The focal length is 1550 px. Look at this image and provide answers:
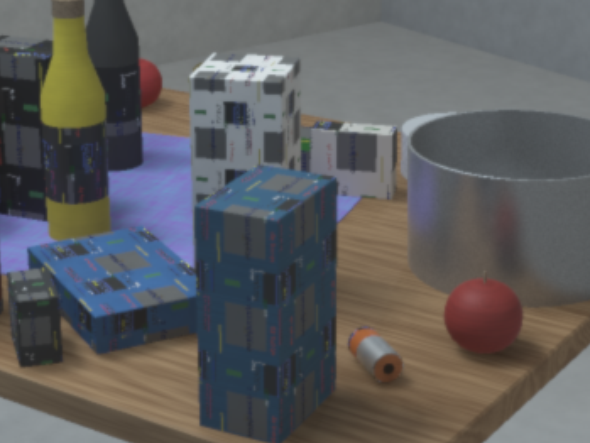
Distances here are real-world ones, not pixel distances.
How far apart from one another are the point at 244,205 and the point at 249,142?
0.211 metres

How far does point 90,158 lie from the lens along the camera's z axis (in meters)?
1.429

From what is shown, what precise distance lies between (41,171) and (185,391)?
39.0cm

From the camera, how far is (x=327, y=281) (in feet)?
3.726

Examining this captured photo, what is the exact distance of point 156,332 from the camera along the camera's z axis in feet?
4.113

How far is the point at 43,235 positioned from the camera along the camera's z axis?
1.474 metres

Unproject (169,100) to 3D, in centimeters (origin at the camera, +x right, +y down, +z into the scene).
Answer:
(-15.4, -14.9, 189.5)

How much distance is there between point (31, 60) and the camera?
4.757 feet

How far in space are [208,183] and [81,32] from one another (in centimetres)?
21.7

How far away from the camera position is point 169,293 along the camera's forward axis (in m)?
1.265

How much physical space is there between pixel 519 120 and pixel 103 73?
0.438 metres

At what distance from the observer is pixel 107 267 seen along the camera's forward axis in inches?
51.73

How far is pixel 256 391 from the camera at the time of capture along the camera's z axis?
109.7 cm

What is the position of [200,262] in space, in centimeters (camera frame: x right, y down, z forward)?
(-6.6, 2.9, 108.2)
